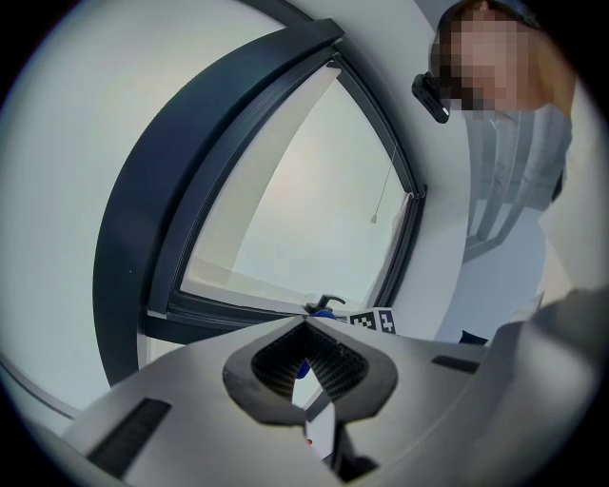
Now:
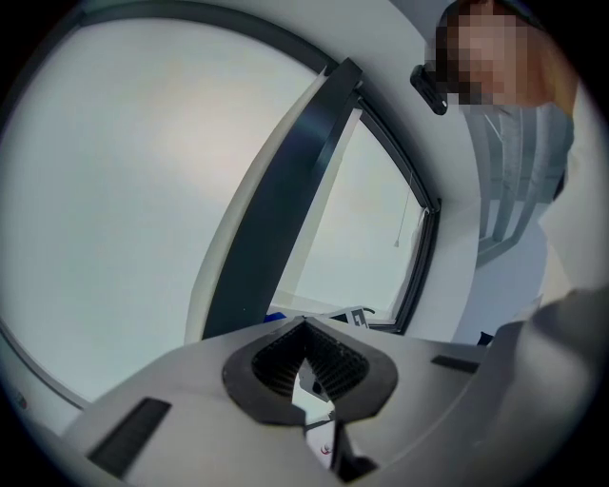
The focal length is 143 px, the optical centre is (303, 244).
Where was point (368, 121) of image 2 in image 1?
[348, 82]
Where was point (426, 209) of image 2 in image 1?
[411, 194]
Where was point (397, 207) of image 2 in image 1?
[377, 183]
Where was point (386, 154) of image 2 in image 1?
[368, 123]
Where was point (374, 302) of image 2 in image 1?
[344, 292]
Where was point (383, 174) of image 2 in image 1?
[362, 142]
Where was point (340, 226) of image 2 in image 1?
[300, 189]
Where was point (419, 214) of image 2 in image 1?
[402, 198]
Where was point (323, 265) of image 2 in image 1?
[273, 236]
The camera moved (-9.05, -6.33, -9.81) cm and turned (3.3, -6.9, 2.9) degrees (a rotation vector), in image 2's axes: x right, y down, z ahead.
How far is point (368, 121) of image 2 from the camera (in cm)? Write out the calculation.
Match in image 1: (348, 82)
Lens distortion: too large to triangulate
Estimated depth: about 41.9 cm
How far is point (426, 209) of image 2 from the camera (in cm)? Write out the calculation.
Match in image 1: (411, 194)
Lens distortion: too large to triangulate
Estimated depth: about 70.5 cm
